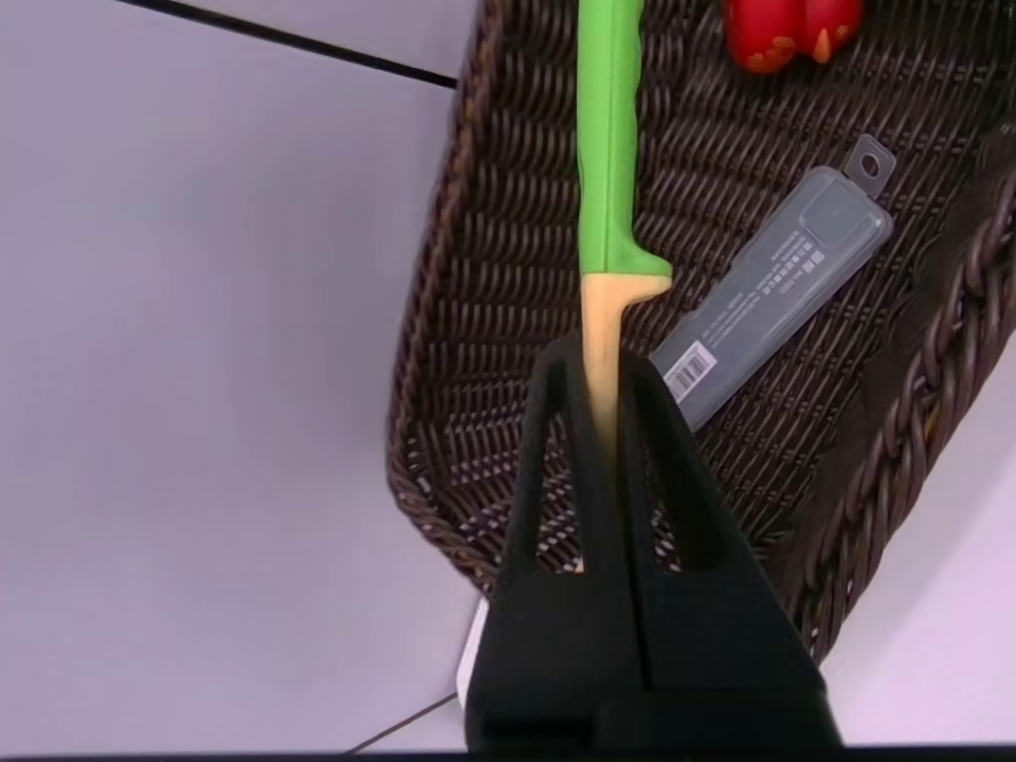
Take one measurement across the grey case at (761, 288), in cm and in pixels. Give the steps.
True size ≈ 3.6 cm
Endpoints: (731, 262), (802, 325)
Size in the image = √((802 - 731)² + (325 - 262)²) = 95 px
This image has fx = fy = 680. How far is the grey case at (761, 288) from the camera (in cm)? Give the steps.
Depth = focal length · true size / size in the image = 680 · 3.6 / 95 = 25.8 cm
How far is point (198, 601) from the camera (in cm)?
29.8
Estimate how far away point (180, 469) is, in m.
0.261
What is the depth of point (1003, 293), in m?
0.152
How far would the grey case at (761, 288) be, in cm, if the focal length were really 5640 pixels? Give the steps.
Depth = focal length · true size / size in the image = 5640 · 3.6 / 95 = 213.7 cm
